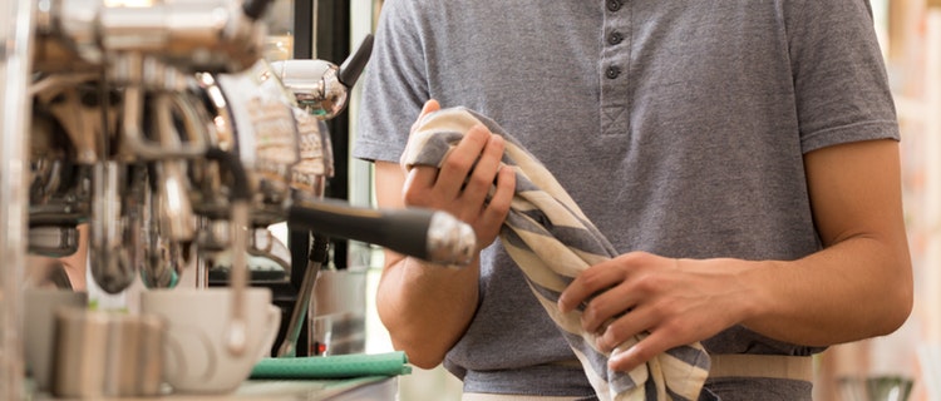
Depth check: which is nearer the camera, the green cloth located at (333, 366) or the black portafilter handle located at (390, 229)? The black portafilter handle
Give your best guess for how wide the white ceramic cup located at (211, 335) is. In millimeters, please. 99 mm
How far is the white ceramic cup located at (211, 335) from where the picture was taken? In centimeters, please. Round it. 134 cm
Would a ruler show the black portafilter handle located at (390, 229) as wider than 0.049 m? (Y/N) N
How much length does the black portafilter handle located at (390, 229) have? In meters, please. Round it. 0.14 m
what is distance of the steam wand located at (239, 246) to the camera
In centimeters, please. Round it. 127 cm
